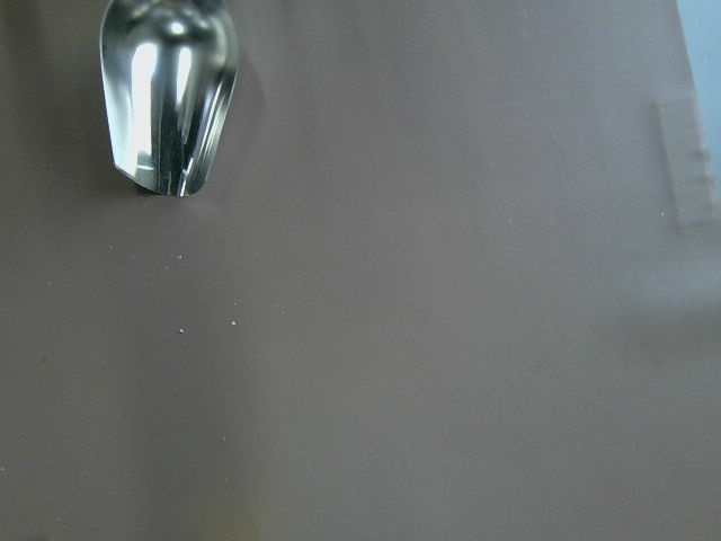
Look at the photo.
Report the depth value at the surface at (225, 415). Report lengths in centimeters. around 39.1 centimeters
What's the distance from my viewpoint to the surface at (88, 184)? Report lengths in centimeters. around 39.2 centimeters
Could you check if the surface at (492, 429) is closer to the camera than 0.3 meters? no
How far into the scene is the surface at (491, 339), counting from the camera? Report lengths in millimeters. around 390 millimeters
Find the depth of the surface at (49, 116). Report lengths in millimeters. around 393 millimeters
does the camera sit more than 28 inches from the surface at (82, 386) no
